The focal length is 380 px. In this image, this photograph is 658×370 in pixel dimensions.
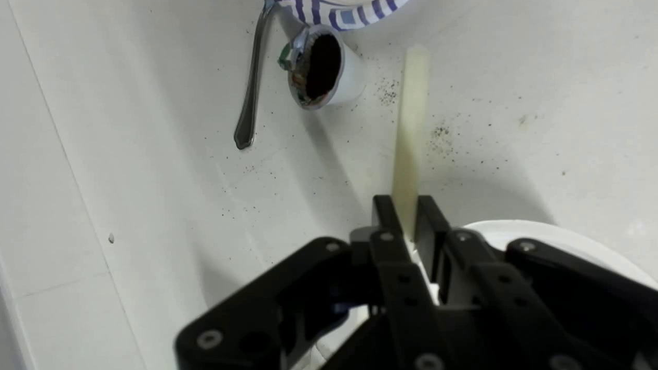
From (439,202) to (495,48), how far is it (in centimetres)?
10.6

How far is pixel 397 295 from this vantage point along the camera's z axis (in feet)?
0.299

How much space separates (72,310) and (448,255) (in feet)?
1.605

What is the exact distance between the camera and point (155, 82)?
1.352 ft

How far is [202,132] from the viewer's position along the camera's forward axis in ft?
1.254

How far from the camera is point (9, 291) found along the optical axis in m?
0.418

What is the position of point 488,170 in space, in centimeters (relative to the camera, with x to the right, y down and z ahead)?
(10.4, -0.9, 24.7)

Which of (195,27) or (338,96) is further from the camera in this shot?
(195,27)

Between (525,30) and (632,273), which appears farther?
(525,30)

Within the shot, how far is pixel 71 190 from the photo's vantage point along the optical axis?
50.9 centimetres

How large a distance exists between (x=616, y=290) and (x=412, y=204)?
0.081 meters

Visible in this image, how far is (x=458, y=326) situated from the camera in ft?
0.293

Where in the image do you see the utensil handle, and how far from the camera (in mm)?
(251, 102), 343 mm

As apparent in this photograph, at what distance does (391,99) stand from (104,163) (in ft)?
1.267

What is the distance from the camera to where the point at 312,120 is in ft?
1.028

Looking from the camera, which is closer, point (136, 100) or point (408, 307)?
point (408, 307)

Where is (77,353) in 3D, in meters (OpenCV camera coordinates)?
(-0.287, 0.192, 0.437)

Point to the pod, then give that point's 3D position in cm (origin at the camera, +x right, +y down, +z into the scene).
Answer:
(353,76), at (1.7, -7.5, 26.3)

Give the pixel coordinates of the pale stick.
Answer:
(411,102)

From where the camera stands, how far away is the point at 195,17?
0.371 m
